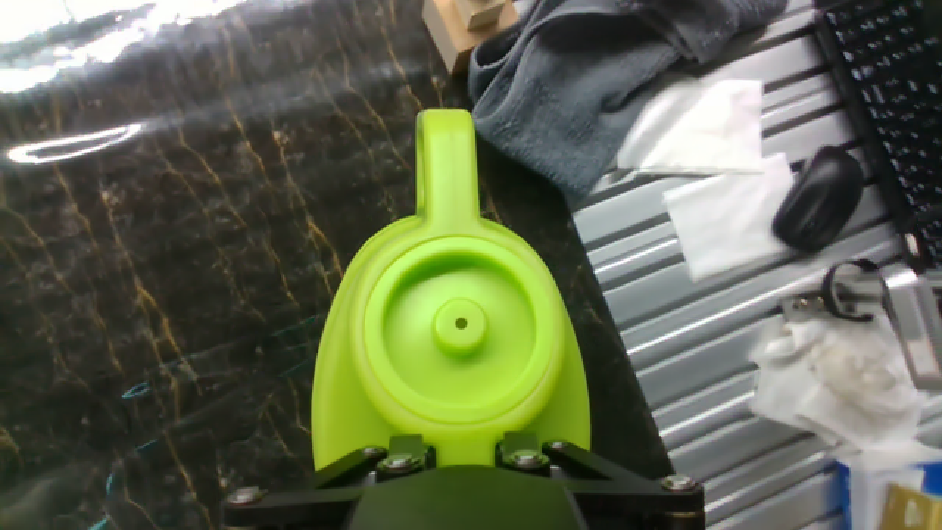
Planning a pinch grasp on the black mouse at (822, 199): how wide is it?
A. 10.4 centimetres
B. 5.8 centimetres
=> B
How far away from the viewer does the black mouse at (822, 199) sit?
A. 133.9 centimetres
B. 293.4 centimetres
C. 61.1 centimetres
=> C
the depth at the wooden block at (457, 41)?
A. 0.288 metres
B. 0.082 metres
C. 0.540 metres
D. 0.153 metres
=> C
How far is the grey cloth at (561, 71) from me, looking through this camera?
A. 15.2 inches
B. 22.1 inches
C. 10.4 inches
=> B
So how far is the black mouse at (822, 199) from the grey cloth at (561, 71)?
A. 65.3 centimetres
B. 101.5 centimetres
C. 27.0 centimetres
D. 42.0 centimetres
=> C
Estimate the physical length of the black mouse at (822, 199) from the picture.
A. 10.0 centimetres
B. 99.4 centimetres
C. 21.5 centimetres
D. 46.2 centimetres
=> A
